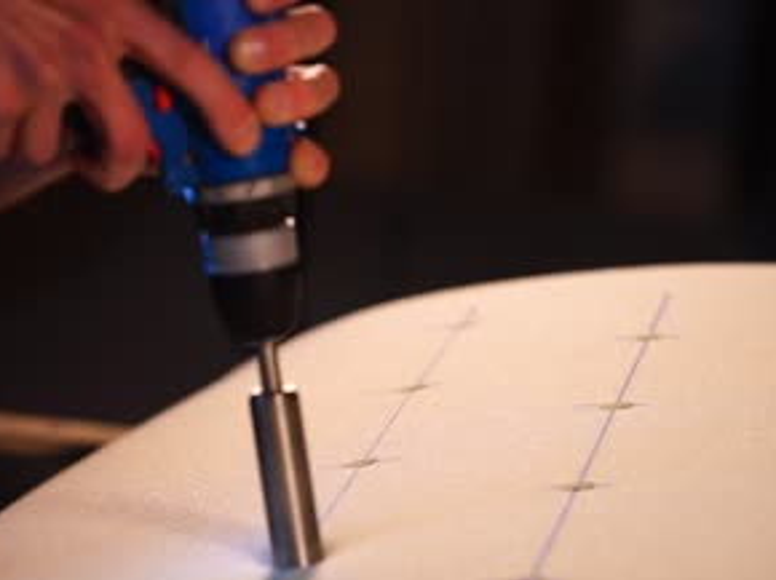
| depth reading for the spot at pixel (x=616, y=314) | 140.5 cm |
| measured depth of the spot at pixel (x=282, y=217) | 109.7 cm |
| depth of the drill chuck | 109.3 cm |
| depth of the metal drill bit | 112.9 cm |
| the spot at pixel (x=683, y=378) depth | 129.5 cm |
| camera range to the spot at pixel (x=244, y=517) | 120.8 cm |
